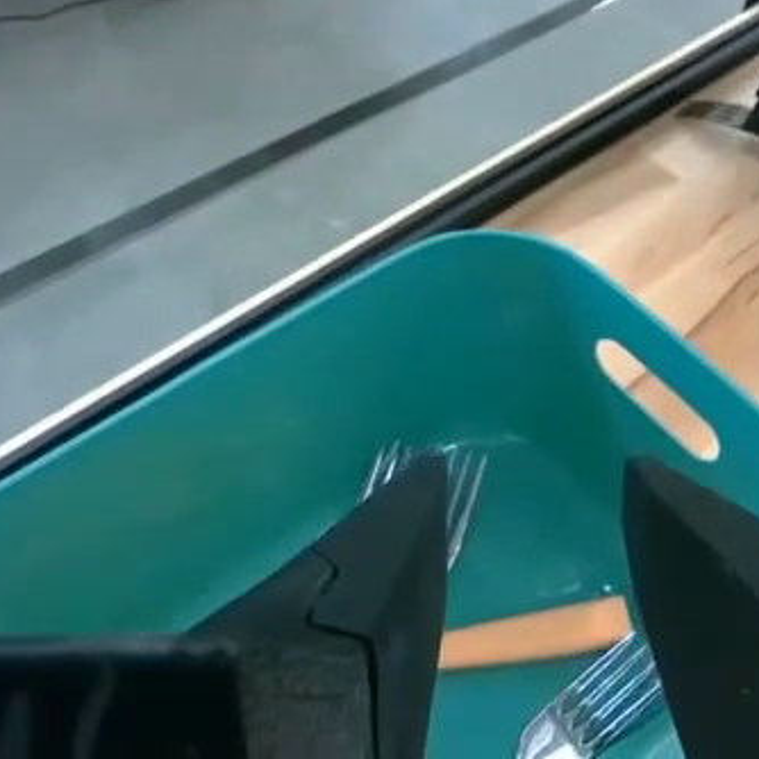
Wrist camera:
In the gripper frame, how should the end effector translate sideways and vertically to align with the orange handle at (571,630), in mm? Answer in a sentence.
Aligning the claw with the orange handle at (571,630) in the gripper's own frame takes 30 millimetres right and 150 millimetres down.
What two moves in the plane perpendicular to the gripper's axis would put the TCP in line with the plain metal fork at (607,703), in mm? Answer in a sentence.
In the end effector's frame, pointing the fingers straight at the plain metal fork at (607,703) calls for a shift of 44 millimetres right and 171 millimetres down.
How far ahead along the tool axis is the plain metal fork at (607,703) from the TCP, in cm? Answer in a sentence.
The gripper's remaining advance to be level with the plain metal fork at (607,703) is 12.8 centimetres.
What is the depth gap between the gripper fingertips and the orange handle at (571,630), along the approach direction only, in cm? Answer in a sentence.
The fingertips would come level with the orange handle at (571,630) after a forward move of 14.5 centimetres.
